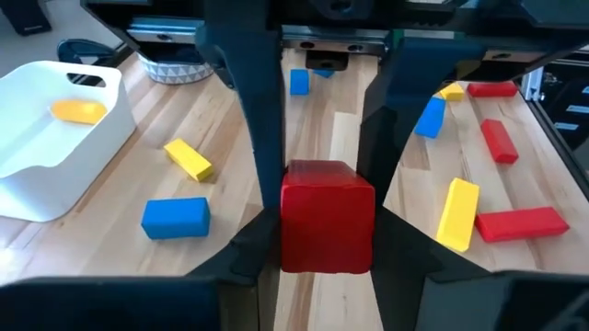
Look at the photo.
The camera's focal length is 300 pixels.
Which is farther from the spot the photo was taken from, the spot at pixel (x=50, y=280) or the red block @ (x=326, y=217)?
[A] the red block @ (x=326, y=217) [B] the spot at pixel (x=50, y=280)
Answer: [A]
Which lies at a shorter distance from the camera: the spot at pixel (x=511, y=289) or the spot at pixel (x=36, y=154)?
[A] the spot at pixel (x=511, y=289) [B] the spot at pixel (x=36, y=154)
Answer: [A]
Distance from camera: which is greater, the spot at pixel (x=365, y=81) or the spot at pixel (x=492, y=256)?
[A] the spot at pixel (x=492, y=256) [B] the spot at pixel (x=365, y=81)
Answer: [B]
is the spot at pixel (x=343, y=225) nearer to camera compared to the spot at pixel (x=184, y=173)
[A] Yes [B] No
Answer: [A]
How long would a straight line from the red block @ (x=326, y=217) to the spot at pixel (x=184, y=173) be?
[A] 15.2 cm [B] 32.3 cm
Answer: [B]
